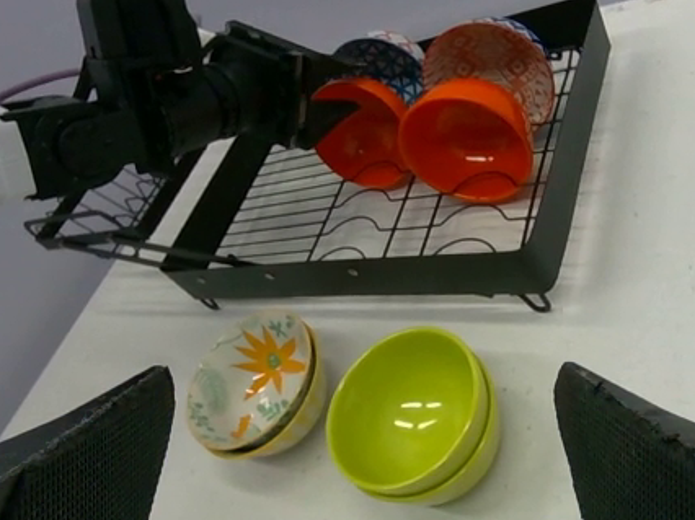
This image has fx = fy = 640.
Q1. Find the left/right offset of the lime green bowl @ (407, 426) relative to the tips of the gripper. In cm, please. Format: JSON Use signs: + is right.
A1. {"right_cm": 2.6}

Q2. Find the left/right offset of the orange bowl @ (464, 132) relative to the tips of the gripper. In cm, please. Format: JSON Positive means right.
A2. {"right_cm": 7.6}

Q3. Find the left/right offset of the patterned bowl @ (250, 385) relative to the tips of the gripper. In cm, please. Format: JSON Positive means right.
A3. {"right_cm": -10.0}

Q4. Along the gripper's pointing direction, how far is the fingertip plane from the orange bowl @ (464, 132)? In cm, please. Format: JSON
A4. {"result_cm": 34.5}

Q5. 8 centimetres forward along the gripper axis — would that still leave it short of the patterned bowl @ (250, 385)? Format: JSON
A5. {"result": true}

